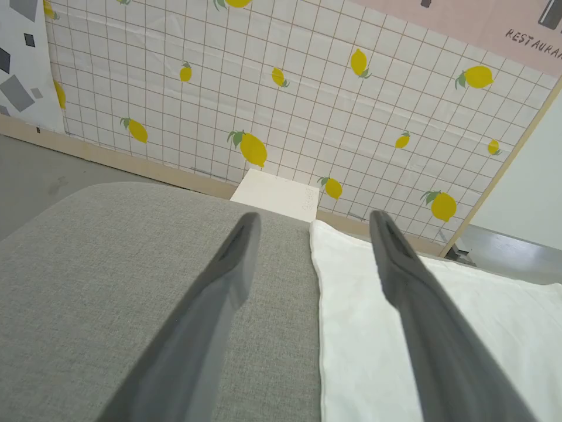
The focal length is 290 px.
Compute the depth of the spot at pixel (x=522, y=230) in camera coordinates. (in cm) No need to be exact.
About 102 centimeters.
Depth reading at the spot at pixel (x=376, y=105), in cm? No need to be exact.
About 70 centimeters.
depth of the spot at pixel (x=236, y=102)
(in cm) No need to be exact.
About 76 centimeters.
How far does the spot at pixel (x=278, y=99) lie from the point of view of this shot, in cm? No need to be exact.
About 74 centimeters.
Going by depth from the camera, is the spot at pixel (x=320, y=153) the nearer one relative to the spot at pixel (x=43, y=141)? Yes or no?
Yes.
I want to know how far the spot at pixel (x=189, y=159) is from the camera. (in cm) No need to be exact.
About 88 centimeters.
What is the Euclidean distance between the spot at pixel (x=43, y=141) and the spot at pixel (x=189, y=159), in cm? No need to be exact.
About 48 centimeters.
